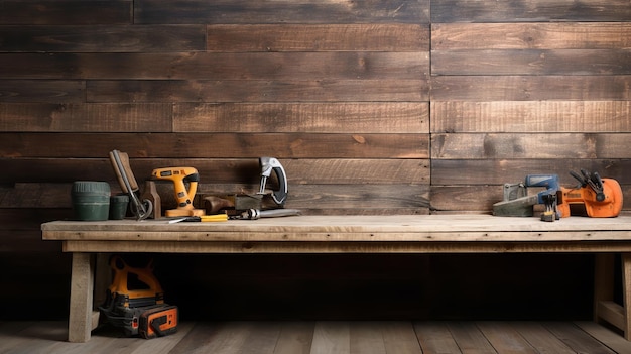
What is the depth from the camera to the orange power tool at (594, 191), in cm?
306.6
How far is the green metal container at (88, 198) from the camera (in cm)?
290.6
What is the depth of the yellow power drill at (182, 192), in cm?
311.7
